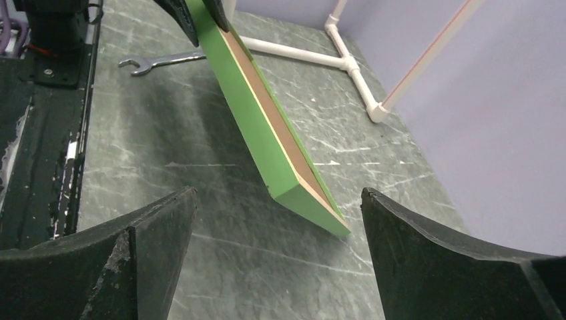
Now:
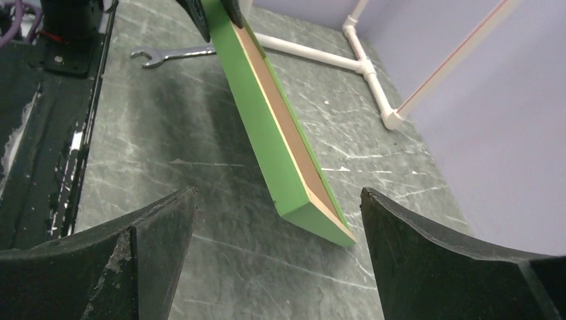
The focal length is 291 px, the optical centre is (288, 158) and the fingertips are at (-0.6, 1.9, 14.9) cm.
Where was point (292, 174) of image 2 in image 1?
[284, 166]
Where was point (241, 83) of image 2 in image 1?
[231, 85]
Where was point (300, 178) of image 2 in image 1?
[293, 170]
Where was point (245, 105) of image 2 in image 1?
[236, 104]
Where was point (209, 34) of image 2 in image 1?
[198, 39]
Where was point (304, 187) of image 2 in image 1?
[296, 176]
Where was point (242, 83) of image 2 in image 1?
[232, 85]
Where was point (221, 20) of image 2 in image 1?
[208, 25]
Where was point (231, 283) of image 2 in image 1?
[231, 277]
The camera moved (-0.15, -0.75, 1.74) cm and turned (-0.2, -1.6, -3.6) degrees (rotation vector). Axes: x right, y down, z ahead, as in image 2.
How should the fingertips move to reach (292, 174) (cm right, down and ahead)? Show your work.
Match in image 1: (284, 166)
Lens distortion: small
Corrected for the turn = (284, 166) rotated by (0.2, 1.6, 3.6) degrees = (292, 165)
Shift in y = 165 − 174 = -9 px, too small to triangulate
Depth ≈ 16.3 cm
Right of the camera = (x − centre x) × depth ÷ focal length = (292 − 288) × 16.3 ÷ 291 = 0.2 cm
Down from the camera = (y − centre y) × depth ÷ focal length = (174 − 158) × 16.3 ÷ 291 = 0.9 cm
From the fingertips = (right, down, depth) − fingertips = (0.2, 0.9, 16.3) − (-0.6, 1.9, 14.9) = (0.8, -1.0, 1.4) cm
Would closing now pinch that exact spot? no
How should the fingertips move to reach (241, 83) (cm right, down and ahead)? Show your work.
Match in image 1: (231, 85)
Lens distortion: small
Corrected for the turn = (231, 85) rotated by (0.2, 1.6, 3.6) degrees = (244, 81)
Shift in x = 244 − 241 = 3 px, too small to triangulate
Depth ≈ 20.1 cm
Right of the camera = (x − centre x) × depth ÷ focal length = (241 − 288) × 20.1 ÷ 291 = -3.2 cm
Down from the camera = (y − centre y) × depth ÷ focal length = (83 − 158) × 20.1 ÷ 291 = -5.2 cm
From the fingertips = (right, down, depth) − fingertips = (-3.2, -5.2, 20.1) − (-0.6, 1.9, 14.9) = (-2.6, -7.1, 5.2) cm
Would closing now pinch that exact spot? no
